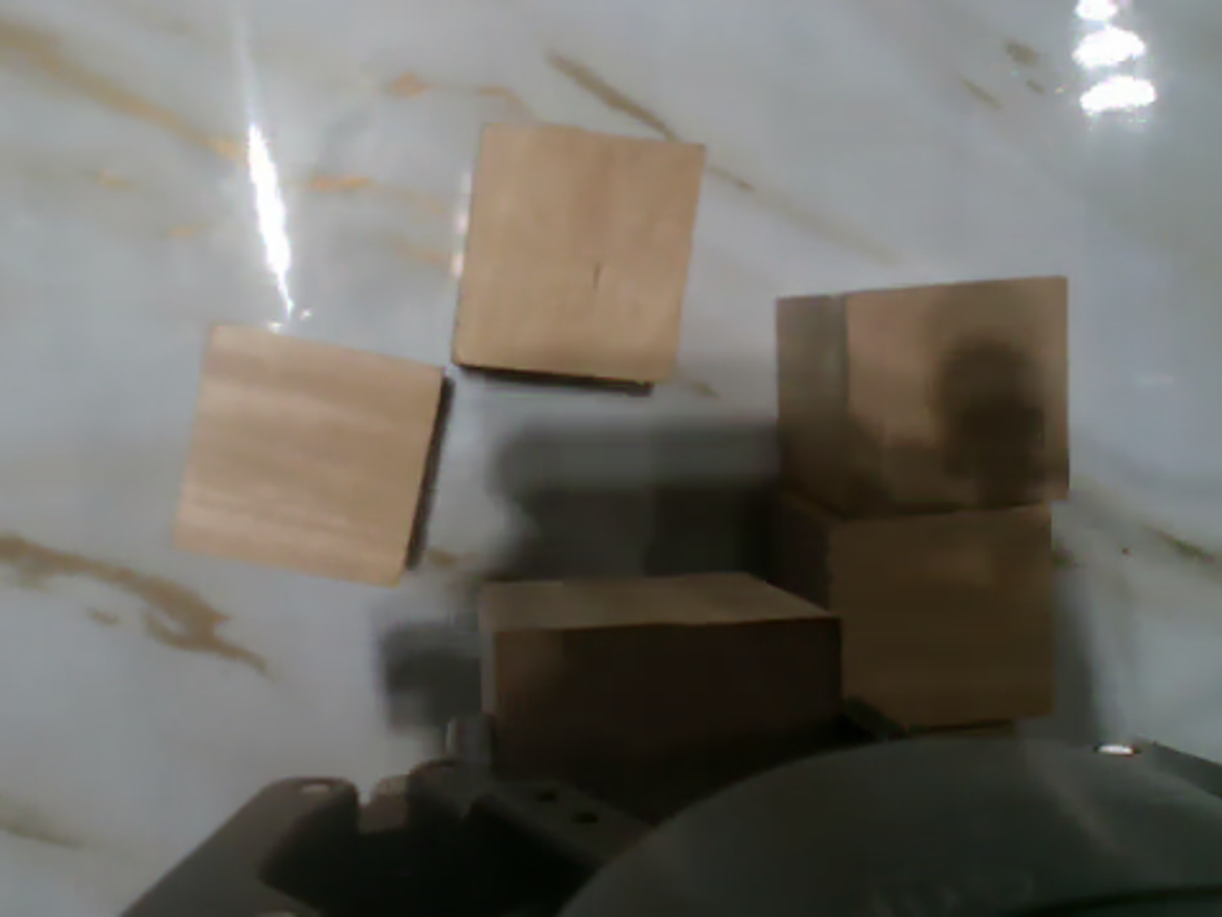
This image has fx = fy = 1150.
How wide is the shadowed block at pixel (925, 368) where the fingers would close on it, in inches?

3.0 inches

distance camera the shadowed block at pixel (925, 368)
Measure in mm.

296 millimetres

